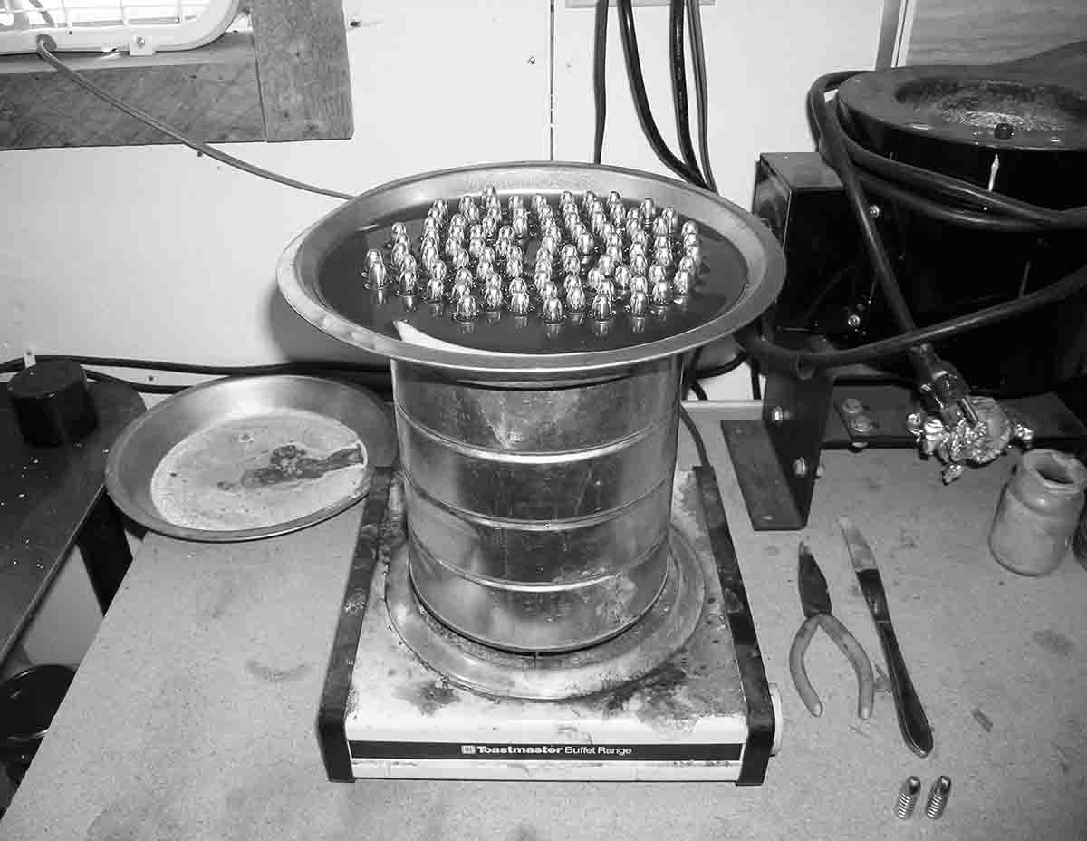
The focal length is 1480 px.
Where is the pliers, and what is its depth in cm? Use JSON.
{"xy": [835, 633], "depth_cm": 97.3}
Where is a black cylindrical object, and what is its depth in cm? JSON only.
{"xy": [52, 402], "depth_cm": 114.0}
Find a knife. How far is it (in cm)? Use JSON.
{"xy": [888, 643], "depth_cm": 96.5}
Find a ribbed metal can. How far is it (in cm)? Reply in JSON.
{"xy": [538, 500], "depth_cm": 84.2}
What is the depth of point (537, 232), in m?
0.927
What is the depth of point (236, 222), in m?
1.198
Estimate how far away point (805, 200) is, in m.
0.999
